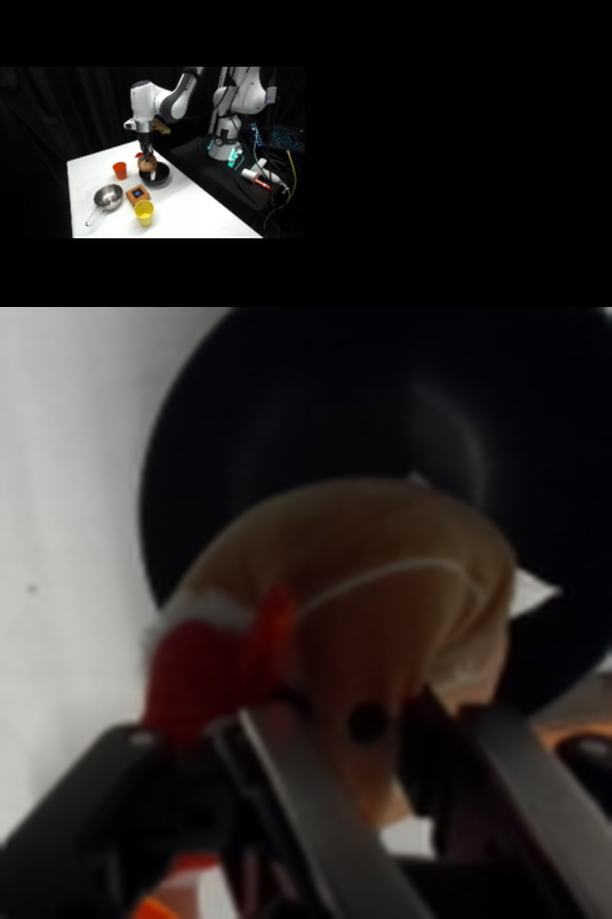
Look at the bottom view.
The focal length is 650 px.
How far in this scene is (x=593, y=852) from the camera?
0.082 metres

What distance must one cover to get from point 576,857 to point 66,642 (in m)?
0.252

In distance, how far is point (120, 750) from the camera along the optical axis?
10.5cm

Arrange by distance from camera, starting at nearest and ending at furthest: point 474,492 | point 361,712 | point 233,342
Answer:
point 361,712 → point 233,342 → point 474,492

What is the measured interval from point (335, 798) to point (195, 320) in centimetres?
22.3

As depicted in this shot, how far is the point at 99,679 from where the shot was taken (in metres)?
0.296

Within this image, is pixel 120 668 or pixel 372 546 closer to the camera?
pixel 372 546

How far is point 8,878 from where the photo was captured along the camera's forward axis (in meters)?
0.076

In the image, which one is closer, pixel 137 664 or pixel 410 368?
pixel 410 368

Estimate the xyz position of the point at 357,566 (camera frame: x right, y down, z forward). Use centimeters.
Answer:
(1.0, -1.0, 13.8)

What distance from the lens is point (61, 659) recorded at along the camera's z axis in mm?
291

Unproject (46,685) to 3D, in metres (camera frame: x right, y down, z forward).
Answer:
(-0.123, 0.034, 0.294)

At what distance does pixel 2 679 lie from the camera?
0.292 m

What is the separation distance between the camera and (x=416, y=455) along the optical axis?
274 mm

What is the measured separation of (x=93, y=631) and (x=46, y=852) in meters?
0.218

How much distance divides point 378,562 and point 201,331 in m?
0.165

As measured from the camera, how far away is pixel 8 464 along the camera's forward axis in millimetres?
263

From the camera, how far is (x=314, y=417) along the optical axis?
0.872ft

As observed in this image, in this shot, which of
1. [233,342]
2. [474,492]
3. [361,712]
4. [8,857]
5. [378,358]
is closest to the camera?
[8,857]

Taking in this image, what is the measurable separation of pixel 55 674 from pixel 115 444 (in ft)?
0.364

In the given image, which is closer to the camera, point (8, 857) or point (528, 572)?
point (8, 857)

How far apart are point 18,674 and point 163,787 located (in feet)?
0.714

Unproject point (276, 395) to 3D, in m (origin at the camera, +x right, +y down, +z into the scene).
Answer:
(-0.012, -0.087, 0.259)
